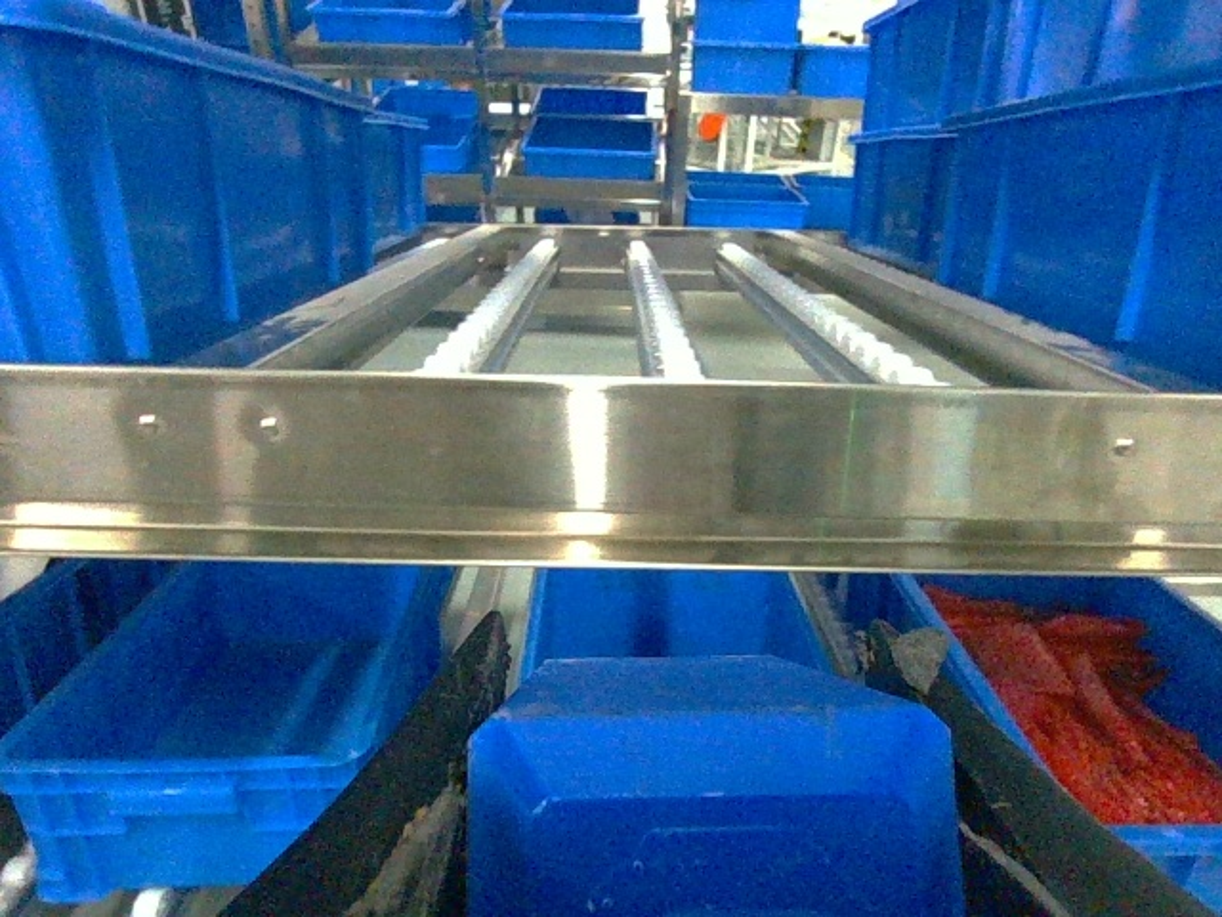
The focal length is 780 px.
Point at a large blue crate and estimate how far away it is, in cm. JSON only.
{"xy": [760, 784], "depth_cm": 6.4}
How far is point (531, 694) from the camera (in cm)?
7.4
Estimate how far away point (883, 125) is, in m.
1.074
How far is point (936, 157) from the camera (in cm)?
87.8
